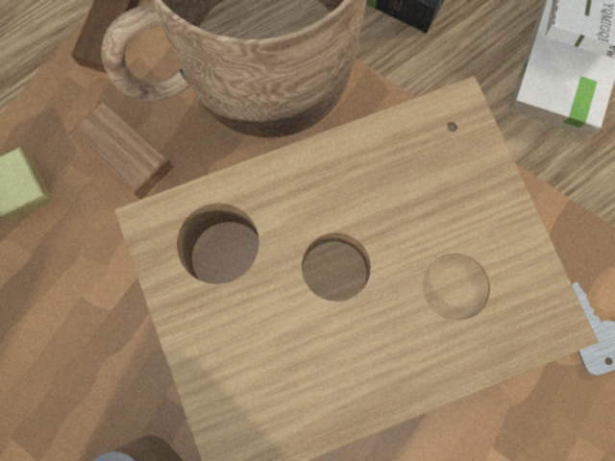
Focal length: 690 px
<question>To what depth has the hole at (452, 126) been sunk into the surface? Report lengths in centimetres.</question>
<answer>0.3</answer>
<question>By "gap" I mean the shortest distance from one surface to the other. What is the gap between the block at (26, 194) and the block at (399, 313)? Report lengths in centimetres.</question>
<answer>4.8</answer>
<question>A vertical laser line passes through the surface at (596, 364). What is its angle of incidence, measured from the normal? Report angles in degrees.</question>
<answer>0</answer>
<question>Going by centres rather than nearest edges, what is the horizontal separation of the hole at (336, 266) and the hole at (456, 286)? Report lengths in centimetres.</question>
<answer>5.7</answer>
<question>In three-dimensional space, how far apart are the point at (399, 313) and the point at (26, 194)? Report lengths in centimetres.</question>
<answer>20.3</answer>
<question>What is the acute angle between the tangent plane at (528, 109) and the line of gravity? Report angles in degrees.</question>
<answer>1</answer>
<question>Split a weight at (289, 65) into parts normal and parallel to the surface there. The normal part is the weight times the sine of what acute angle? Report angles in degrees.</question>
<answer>0</answer>
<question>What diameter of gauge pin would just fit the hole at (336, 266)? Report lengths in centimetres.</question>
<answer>3.3</answer>
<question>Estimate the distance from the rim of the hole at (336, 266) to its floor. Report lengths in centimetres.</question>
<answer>2.4</answer>
